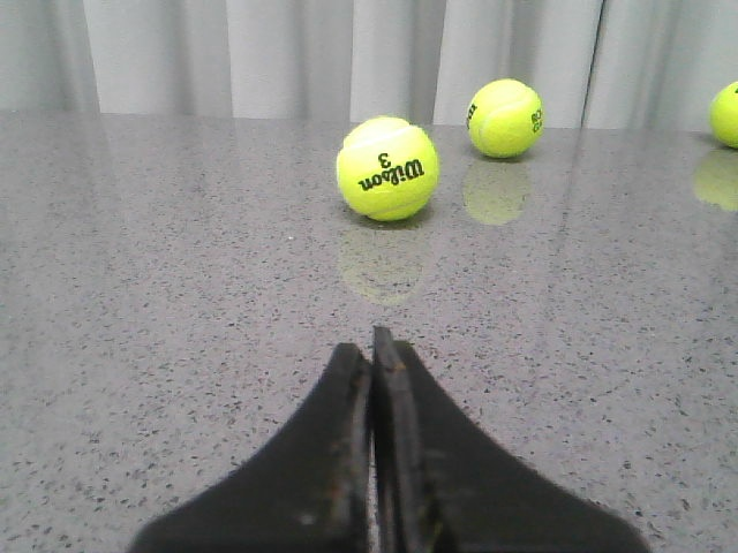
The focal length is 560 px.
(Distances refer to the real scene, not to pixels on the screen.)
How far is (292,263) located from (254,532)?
27.8 centimetres

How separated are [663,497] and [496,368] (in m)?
0.08

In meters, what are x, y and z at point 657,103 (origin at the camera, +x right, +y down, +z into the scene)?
(0.322, -0.166, 0.639)

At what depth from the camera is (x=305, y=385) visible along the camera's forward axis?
23.1cm

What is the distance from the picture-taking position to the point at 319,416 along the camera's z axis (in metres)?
0.09

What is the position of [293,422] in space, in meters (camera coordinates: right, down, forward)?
(-0.012, 0.026, 0.086)

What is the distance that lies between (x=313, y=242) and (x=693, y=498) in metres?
0.24

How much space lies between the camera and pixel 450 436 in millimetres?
79

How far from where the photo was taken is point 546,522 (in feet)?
0.19

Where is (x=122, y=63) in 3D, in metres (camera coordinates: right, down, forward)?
(-0.281, -0.212, 0.647)

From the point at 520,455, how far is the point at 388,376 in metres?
0.12

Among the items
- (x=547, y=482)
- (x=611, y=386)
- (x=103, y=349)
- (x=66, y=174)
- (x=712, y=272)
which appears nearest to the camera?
(x=547, y=482)

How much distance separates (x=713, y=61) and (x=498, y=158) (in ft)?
0.94

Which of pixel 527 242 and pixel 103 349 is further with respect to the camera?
pixel 527 242

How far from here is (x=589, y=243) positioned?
14.00 inches

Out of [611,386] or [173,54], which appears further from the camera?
[173,54]

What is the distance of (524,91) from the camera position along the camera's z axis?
1.614ft

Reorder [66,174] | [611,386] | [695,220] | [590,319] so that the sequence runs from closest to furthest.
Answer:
[611,386] → [590,319] → [695,220] → [66,174]

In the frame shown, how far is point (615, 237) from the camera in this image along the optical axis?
363 mm

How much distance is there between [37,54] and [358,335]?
608 mm

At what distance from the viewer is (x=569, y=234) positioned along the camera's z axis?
1.209 feet

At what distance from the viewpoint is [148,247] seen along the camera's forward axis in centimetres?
34.9
